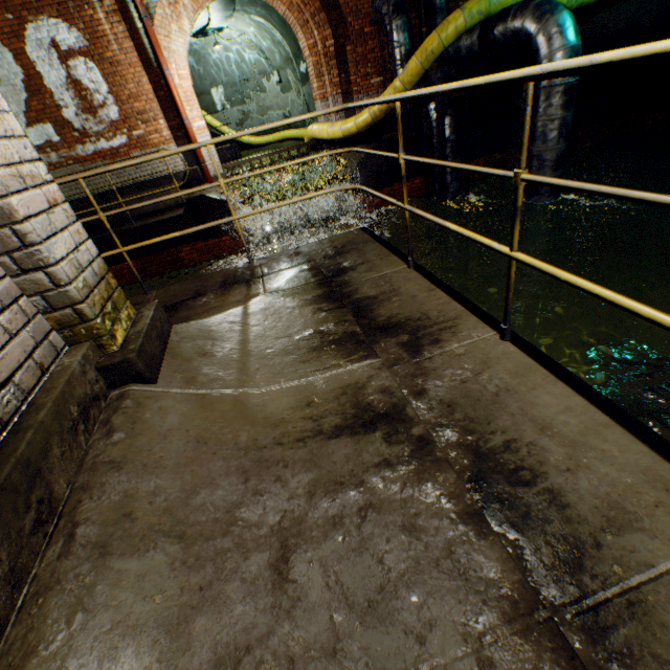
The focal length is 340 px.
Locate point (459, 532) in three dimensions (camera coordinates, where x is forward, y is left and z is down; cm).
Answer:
(114, -42, 67)

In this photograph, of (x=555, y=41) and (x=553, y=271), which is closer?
(x=553, y=271)

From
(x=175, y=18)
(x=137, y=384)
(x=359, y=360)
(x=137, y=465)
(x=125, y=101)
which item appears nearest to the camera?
(x=137, y=465)

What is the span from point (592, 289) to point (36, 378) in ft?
7.40

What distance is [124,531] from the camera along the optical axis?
1.09m

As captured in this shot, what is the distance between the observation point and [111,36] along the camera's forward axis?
7668 millimetres

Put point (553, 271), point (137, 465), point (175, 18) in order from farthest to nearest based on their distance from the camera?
1. point (175, 18)
2. point (553, 271)
3. point (137, 465)

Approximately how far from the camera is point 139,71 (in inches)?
318

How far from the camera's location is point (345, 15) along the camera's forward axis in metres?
8.57

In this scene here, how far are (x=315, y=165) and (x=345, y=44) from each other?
301cm

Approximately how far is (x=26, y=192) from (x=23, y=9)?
33.2ft

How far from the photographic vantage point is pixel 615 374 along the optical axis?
26.7 feet

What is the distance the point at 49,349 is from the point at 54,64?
33.4 ft

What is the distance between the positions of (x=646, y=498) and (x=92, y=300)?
241 cm

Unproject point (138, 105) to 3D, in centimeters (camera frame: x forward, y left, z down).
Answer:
(839, 492, -576)

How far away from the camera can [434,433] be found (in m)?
1.60

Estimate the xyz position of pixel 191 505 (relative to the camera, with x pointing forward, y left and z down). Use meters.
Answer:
(1.23, 0.53, 0.62)

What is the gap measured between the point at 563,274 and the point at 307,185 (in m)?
8.71

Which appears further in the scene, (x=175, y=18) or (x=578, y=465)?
(x=175, y=18)

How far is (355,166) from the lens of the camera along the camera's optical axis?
8273mm

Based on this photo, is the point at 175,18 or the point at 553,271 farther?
the point at 175,18

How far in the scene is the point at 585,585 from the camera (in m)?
1.05

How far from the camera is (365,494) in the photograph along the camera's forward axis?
130cm
